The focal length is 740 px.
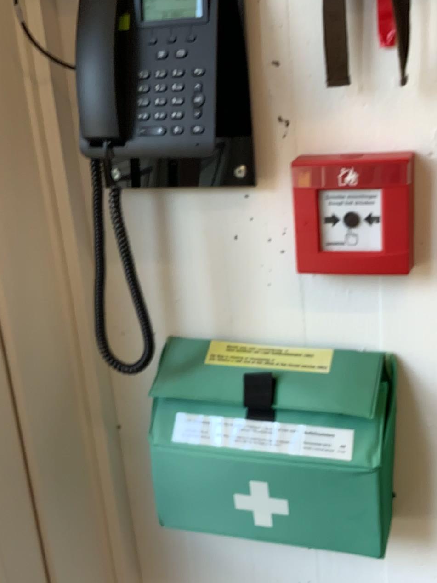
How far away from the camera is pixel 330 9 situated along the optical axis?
795 millimetres

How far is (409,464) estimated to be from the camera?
95 centimetres

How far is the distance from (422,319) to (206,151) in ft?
1.08

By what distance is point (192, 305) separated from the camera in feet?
3.21

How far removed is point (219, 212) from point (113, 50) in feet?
0.75

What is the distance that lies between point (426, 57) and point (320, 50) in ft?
0.38

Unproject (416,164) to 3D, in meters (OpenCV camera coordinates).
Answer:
(0.22, -0.14, 0.82)

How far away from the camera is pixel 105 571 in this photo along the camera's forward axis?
1.12 metres

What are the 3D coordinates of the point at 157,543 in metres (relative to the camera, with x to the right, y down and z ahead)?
(-0.09, 0.39, 1.14)

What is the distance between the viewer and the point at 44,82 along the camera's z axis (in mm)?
910

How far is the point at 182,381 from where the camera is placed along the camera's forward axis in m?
0.95

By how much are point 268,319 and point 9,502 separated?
0.39 meters

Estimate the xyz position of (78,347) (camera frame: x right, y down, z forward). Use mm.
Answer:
(-190, 76, 1020)

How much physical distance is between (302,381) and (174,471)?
208 mm

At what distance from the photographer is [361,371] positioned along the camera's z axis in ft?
2.89

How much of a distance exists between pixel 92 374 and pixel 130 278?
0.19 metres

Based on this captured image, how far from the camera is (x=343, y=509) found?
2.92 feet

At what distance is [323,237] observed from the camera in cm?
86
